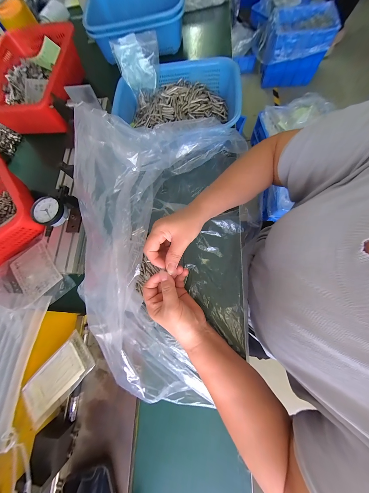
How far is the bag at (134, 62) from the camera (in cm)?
36.0
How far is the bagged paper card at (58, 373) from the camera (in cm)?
27.8
